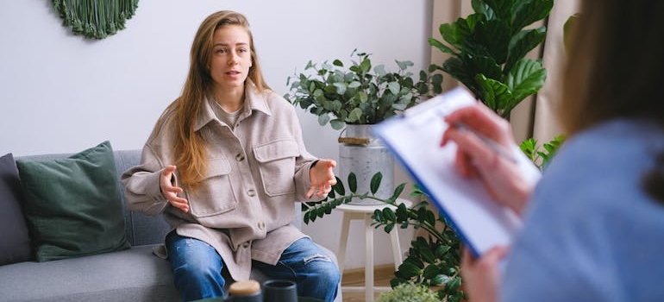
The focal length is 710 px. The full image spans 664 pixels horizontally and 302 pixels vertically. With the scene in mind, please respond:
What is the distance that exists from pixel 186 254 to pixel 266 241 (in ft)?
0.96

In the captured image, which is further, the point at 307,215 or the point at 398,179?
the point at 398,179

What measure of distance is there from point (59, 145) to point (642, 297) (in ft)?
8.46

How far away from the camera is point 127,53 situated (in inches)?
110

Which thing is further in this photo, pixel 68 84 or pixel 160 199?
pixel 68 84

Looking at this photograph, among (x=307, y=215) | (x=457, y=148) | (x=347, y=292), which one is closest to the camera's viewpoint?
(x=457, y=148)

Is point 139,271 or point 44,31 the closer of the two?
point 139,271

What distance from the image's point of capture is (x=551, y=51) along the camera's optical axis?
9.23 ft

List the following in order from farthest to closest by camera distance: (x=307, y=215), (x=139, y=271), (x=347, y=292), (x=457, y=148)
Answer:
(x=347, y=292)
(x=307, y=215)
(x=139, y=271)
(x=457, y=148)

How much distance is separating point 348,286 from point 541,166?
1212mm

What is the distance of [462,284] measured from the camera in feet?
9.11

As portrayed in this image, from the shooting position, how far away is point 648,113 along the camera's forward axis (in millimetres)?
487

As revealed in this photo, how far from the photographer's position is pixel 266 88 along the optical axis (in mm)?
2500

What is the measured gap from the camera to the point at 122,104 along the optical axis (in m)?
2.82

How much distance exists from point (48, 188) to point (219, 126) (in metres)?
0.58

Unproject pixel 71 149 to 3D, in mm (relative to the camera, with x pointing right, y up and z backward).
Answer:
(-1010, 5, -2740)

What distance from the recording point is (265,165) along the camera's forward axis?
2342 mm

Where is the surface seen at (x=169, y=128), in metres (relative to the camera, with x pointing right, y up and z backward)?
(-0.53, 0.07, -2.32)

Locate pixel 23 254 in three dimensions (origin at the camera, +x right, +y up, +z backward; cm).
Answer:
(-99, -33, -226)

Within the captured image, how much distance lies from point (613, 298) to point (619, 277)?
2 centimetres

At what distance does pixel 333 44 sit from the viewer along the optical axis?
10.7 ft

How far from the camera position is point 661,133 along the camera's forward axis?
0.47 meters

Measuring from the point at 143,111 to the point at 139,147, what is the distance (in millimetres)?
150
